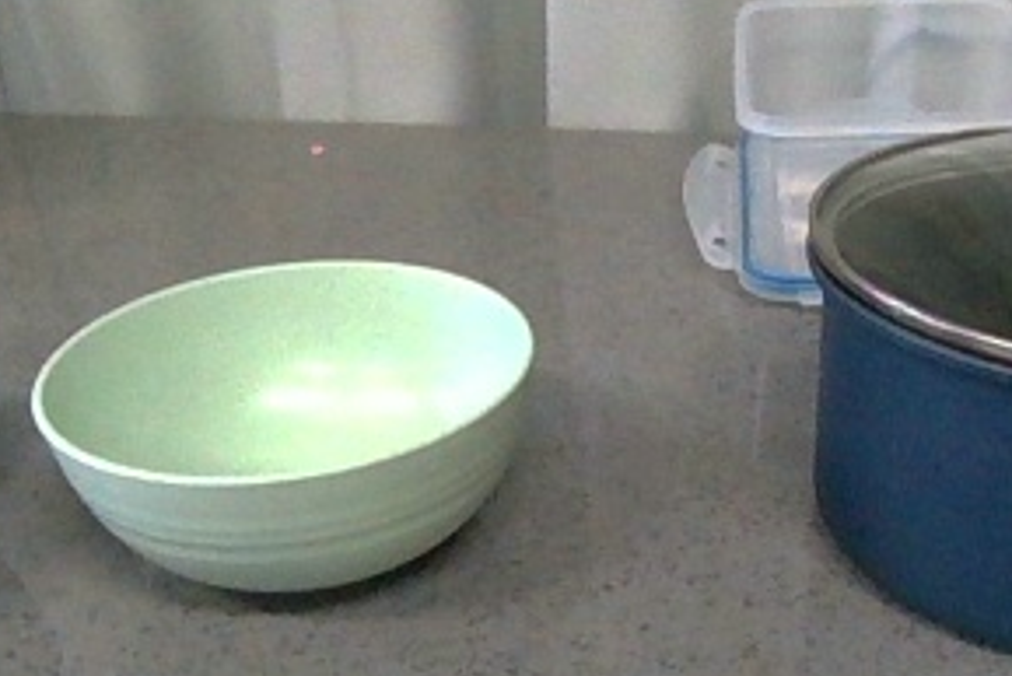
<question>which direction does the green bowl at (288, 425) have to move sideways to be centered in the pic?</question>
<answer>Right</answer>
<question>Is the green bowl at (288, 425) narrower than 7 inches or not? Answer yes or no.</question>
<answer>Yes</answer>
